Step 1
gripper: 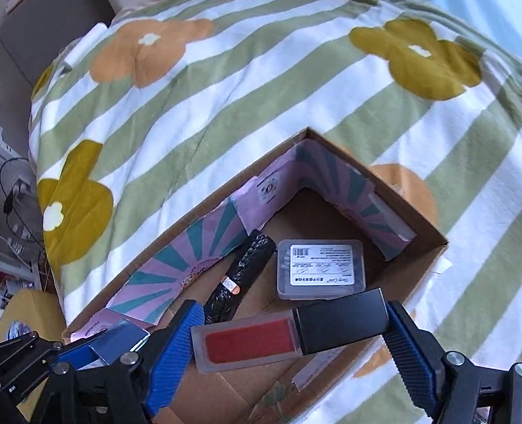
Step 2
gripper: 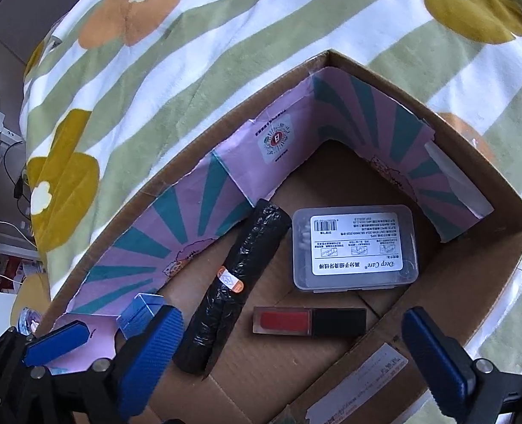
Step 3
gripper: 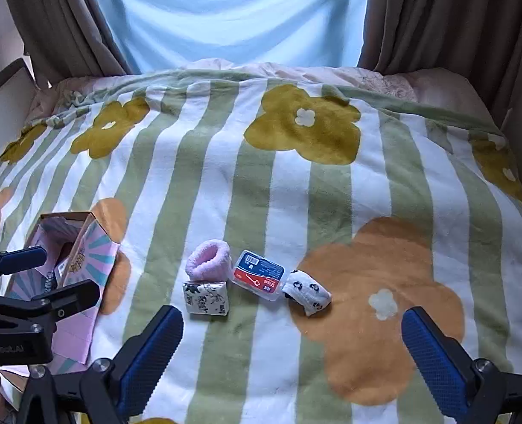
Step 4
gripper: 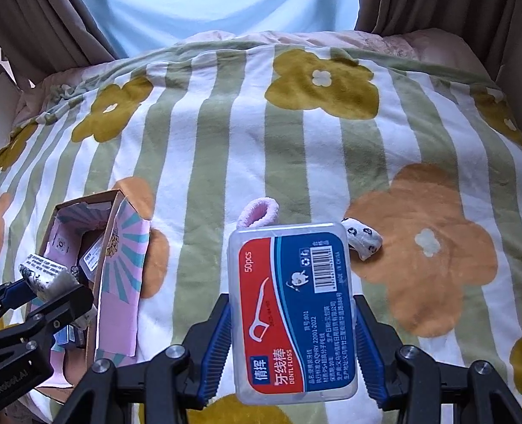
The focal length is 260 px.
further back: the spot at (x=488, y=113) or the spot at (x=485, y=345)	the spot at (x=488, y=113)
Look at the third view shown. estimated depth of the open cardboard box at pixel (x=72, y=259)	12.6 in
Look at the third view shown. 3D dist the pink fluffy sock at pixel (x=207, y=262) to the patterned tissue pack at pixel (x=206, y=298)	2.0 in
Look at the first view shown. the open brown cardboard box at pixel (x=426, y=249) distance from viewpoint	7.5 in
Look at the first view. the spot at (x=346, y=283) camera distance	9.1 in
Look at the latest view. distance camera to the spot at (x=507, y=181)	12.7 in
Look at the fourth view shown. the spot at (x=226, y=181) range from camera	17.9 in
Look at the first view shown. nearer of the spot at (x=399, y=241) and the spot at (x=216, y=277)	the spot at (x=399, y=241)
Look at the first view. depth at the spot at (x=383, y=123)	12.6 in
